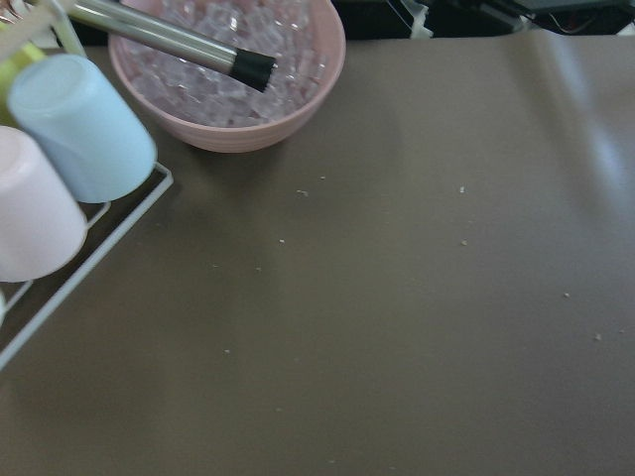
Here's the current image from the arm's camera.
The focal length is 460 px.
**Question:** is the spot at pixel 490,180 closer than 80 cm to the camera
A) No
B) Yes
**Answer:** B) Yes

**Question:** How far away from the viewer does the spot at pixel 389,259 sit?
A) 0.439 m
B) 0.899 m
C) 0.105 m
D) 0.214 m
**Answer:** A) 0.439 m

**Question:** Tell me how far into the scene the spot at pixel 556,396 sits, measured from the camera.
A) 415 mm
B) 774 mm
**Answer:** A) 415 mm

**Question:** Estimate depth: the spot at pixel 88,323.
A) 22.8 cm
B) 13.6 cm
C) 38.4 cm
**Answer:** C) 38.4 cm

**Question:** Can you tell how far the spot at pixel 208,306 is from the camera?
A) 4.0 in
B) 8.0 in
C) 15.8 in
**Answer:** C) 15.8 in

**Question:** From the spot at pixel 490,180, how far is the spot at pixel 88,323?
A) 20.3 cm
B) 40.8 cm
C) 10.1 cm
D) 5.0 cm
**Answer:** B) 40.8 cm

